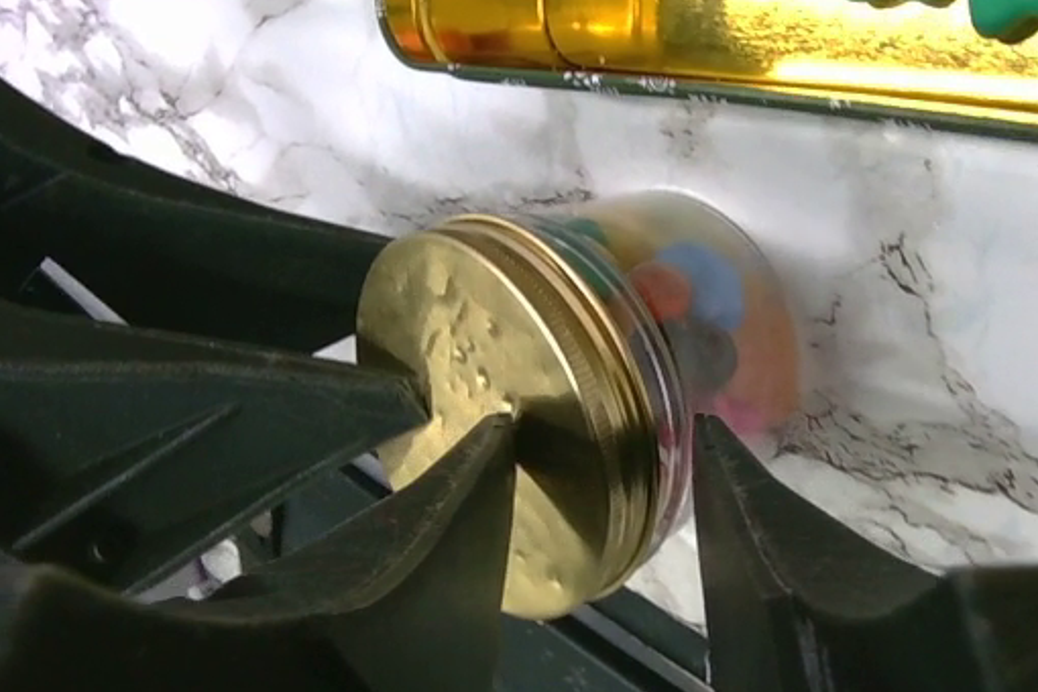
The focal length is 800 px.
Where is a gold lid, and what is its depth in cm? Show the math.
Location: (471, 302)
Opposite edges: (426, 232), (591, 598)
Apparent span = √((591 − 426)² + (598 − 232)²) = 401 px
Physical span ≈ 7.6 cm
Depth = focal length × physical span / apparent span = 800 × 7.6 / 401 = 15.2 cm
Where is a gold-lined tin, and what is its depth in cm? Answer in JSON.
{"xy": [664, 11], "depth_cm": 18.4}
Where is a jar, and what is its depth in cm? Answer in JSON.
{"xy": [601, 322], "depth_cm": 14.3}
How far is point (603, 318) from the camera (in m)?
0.14
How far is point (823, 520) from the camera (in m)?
0.10
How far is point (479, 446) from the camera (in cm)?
12.5
